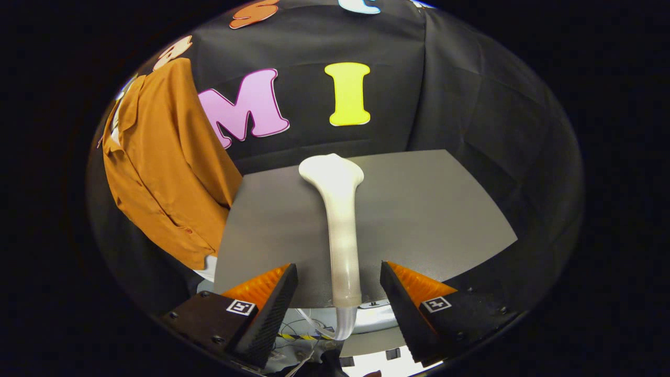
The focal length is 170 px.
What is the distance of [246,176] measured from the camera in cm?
36.8

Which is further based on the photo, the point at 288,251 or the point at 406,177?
the point at 406,177

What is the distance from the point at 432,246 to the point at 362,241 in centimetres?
10.5

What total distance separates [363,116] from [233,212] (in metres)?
0.617

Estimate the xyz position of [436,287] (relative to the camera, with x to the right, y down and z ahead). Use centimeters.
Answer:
(6.8, 7.3, 8.8)

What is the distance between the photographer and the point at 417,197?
280 millimetres

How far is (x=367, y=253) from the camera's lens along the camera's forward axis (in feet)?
0.713

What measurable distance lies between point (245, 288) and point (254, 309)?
3.5 cm

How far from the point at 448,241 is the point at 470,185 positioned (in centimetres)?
17.1

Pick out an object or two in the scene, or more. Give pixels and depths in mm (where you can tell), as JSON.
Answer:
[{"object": "white garment steamer", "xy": [340, 214], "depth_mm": 215}, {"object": "grey table", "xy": [429, 209], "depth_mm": 259}, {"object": "orange-brown shirt", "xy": [162, 173]}, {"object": "clear hose", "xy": [343, 324]}]

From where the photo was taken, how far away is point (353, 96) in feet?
1.808

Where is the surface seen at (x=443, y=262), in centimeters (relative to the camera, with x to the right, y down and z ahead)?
(14.7, 10.9, 19.2)

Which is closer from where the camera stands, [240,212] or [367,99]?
[240,212]

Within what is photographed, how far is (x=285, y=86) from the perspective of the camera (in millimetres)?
468

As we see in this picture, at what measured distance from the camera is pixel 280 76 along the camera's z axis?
42.9 centimetres

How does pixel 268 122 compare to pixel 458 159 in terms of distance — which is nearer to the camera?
pixel 268 122

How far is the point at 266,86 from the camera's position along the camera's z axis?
44.7 cm

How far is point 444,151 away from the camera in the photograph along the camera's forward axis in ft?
1.245
